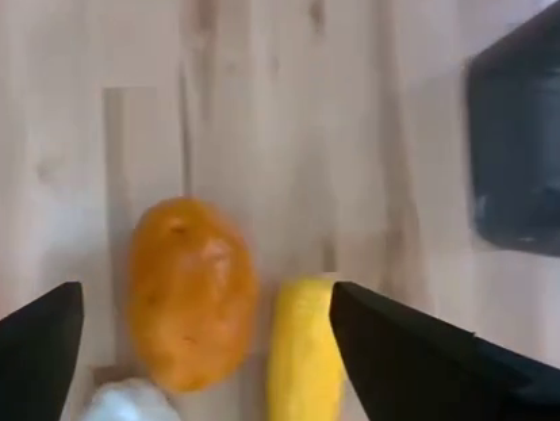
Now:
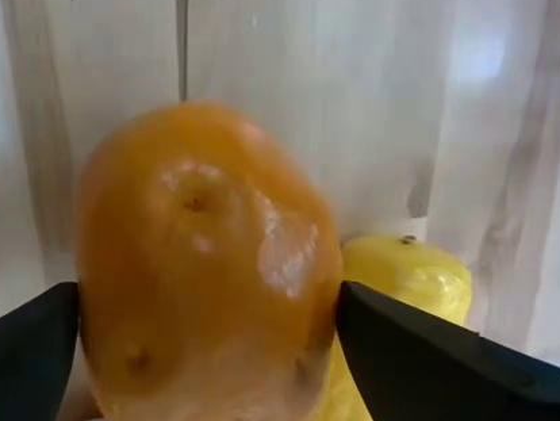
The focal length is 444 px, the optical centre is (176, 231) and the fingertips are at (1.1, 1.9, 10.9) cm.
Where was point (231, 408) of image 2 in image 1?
[188, 323]
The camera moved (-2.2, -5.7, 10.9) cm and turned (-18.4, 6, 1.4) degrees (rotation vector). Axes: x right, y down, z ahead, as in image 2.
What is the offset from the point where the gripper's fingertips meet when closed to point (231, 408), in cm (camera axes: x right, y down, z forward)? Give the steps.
Same point in image 1: (188, 323)
Lens distortion: small
With the camera's turn undone = (188, 323) rotated by (18.4, -6, -1.4) degrees = (142, 179)
Shift in y = 179 − 408 = -229 px
Pixels from centre = 179 − 231 = -52 px
Depth = (focal length × move down − pixels from centre × move ahead) / shift = (444 × (-5.7) − (-52) × 10.9) / (-229) = (-2530.8 − (-566.8)) / (-229) = -1964 / (-229) = 8.6 cm
Right of the camera = (x − centre x) × depth / focal length = (231 − 176) × 8.6 / 444 = 1.1 cm
Down from the camera = (y − centre y) × depth / focal length = (408 − 231) × 8.6 / 444 = 3.4 cm
From the fingertips = (right, down, depth) − fingertips = (1.1, 3.4, 8.6) − (1.1, 1.9, 10.9) = (0.0, 1.5, -2.3) cm
Would closing now pinch that exact spot? maybe
